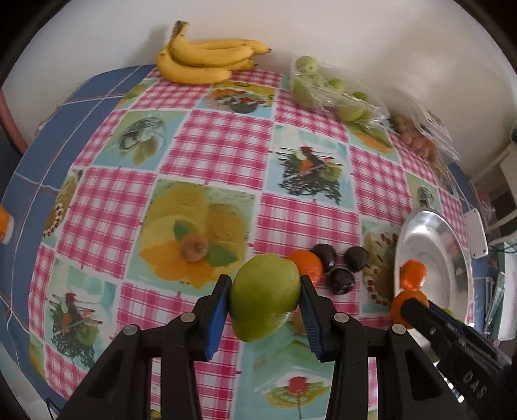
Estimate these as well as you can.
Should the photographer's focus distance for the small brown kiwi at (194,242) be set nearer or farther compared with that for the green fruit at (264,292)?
Farther.
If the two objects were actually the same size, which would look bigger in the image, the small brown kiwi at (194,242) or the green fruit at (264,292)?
The green fruit.
